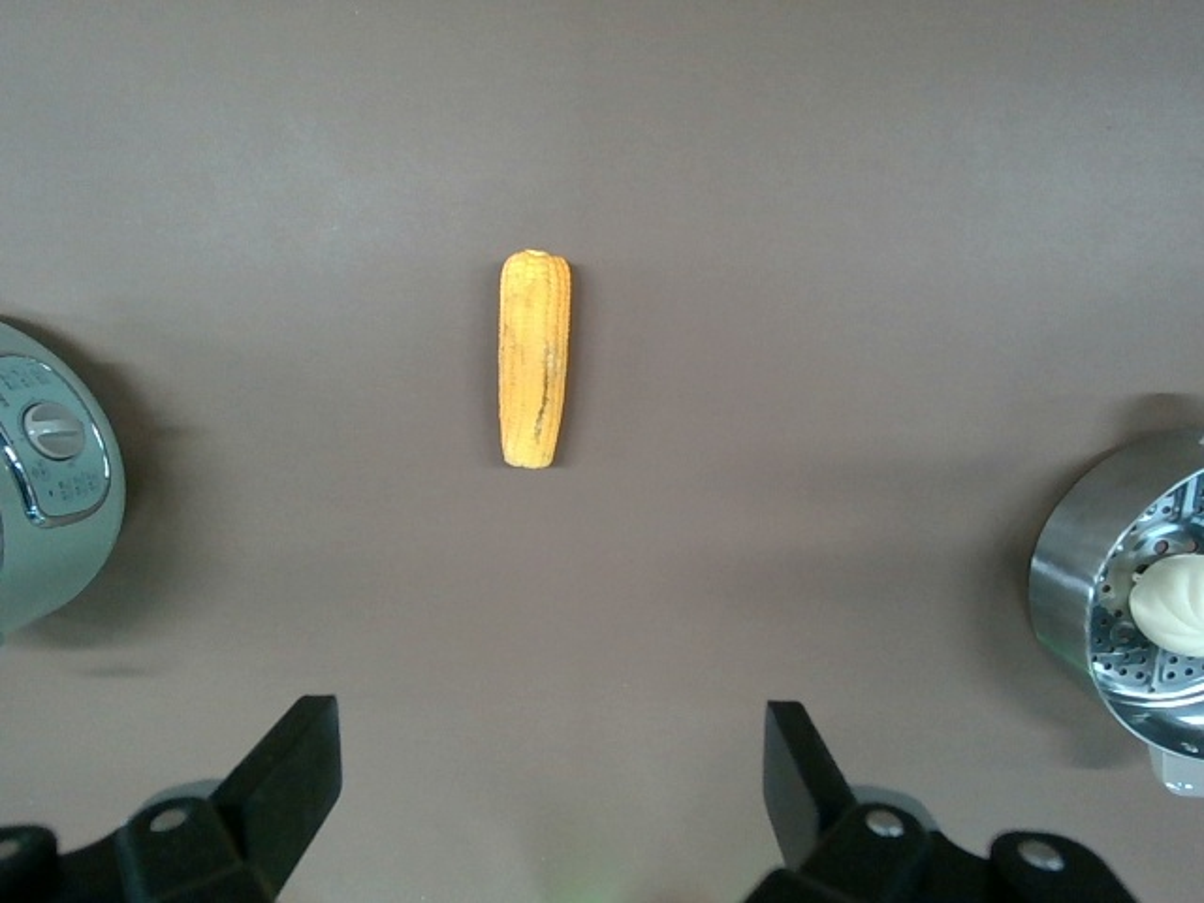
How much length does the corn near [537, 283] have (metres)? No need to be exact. I'd guess 0.15 metres.
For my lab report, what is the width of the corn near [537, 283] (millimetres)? 48 millimetres, roughly.
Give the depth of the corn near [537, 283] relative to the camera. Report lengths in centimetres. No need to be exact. About 50 centimetres from the camera.
